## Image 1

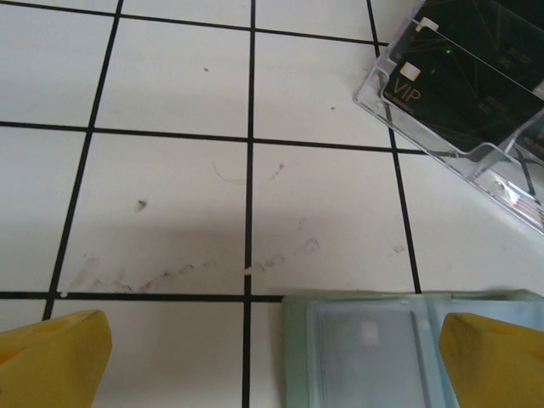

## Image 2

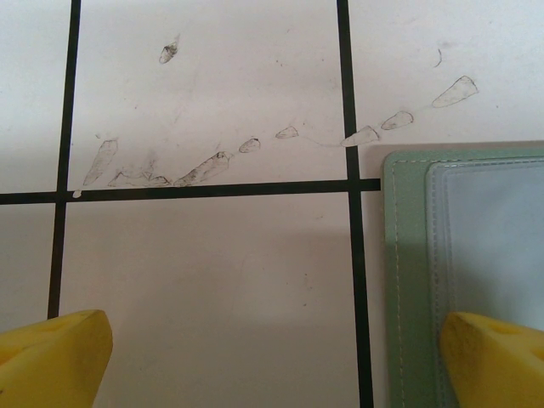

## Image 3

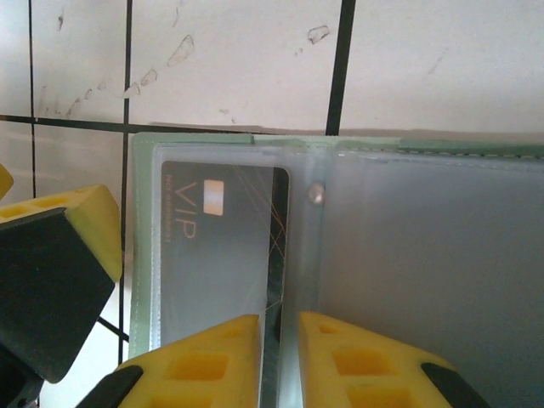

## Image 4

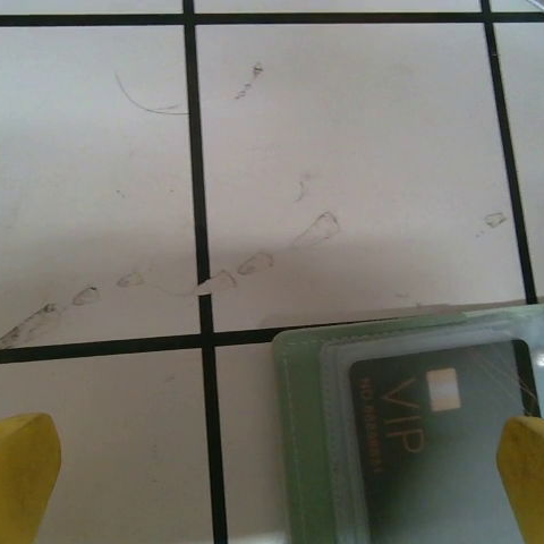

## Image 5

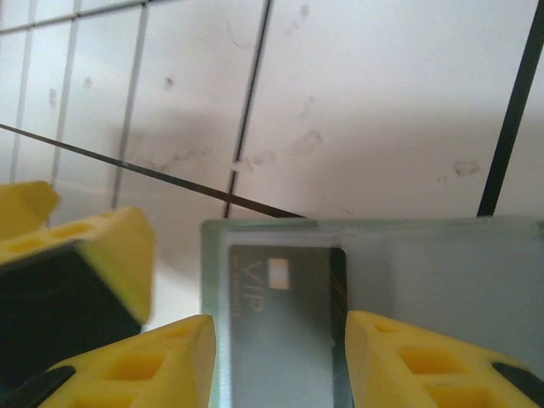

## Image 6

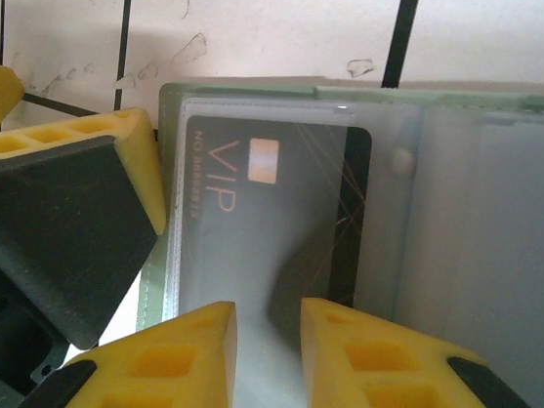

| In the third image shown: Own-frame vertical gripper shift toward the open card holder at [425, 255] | up |
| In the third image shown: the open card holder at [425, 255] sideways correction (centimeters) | right by 3.4 |
